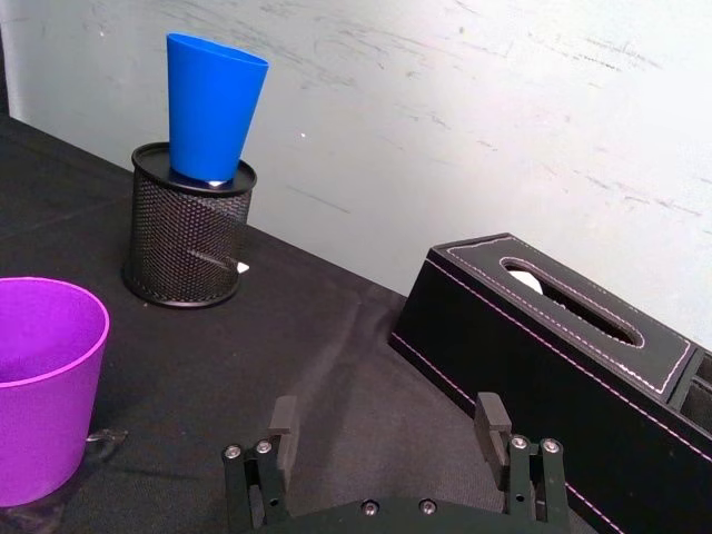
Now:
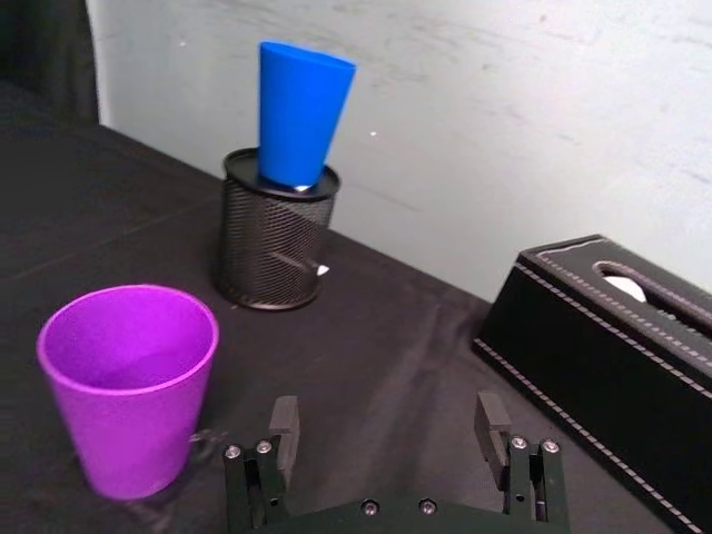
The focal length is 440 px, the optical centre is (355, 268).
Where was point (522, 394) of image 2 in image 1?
[435, 384]
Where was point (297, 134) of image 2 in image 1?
[208, 127]
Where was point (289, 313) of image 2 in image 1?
[205, 310]
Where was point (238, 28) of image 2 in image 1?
[163, 21]
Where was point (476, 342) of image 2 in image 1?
[393, 336]
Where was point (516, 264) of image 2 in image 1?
[427, 258]
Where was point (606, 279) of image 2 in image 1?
[510, 274]
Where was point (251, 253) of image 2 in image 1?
[163, 248]
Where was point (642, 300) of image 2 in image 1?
[540, 293]
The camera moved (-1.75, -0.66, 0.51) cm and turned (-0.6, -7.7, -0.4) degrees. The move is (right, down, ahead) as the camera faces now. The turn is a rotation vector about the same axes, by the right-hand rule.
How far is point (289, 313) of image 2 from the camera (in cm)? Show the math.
In image 1: (205, 310)
Lens distortion: small
Without the rotation = (205, 310) rotated by (0.6, 7.7, 0.4) degrees = (268, 303)
Shift in x = 268 - 289 = -21 px
Pixels from centre = 268 - 355 = -87 px
Depth = (focal length * move right - pixels from centre * move ahead) / shift = (440 * (-1.75) - (-87) * 0.51) / (-21) = (-770 - (-44.37)) / (-21) = -725.63 / (-21) = 34.6 cm
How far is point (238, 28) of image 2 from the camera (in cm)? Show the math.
In image 1: (163, 21)
Lens distortion: small
Without the rotation = (163, 21) rotated by (0.6, 7.7, 0.4) degrees = (231, 26)
Shift in x = 231 - 238 = -7 px, too small to triangulate
Depth by eye ≈ 74.1 cm
